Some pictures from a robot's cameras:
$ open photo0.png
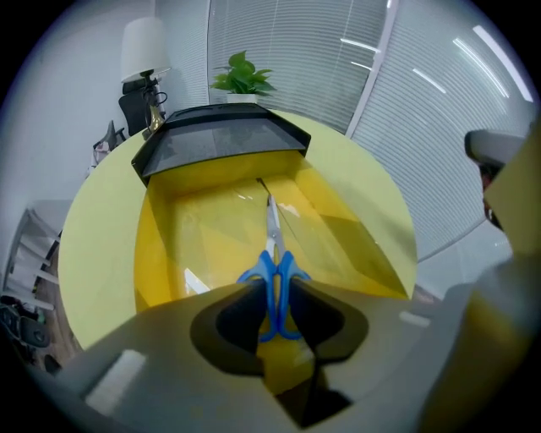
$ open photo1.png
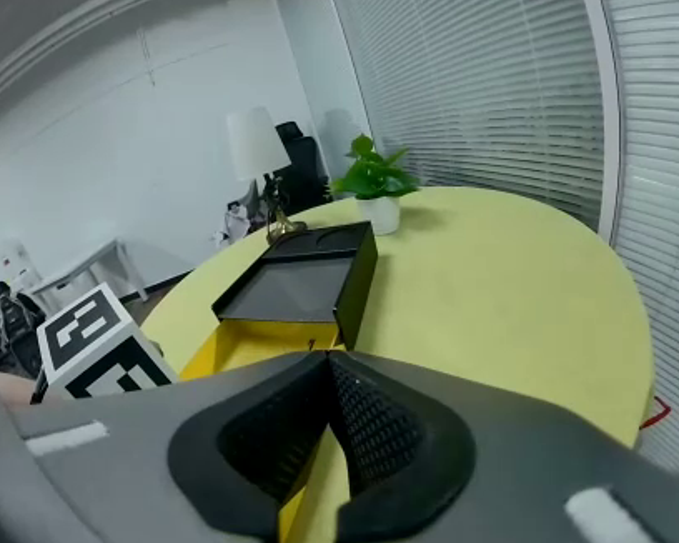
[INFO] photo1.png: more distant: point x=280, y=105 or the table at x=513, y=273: Point x=280, y=105
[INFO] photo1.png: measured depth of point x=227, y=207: 233.8 cm
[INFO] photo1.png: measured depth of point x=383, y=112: 101.3 cm
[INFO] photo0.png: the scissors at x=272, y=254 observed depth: 13.4 cm
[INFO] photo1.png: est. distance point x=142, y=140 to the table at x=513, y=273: 286.0 cm
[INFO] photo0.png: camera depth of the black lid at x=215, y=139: 15.0 cm
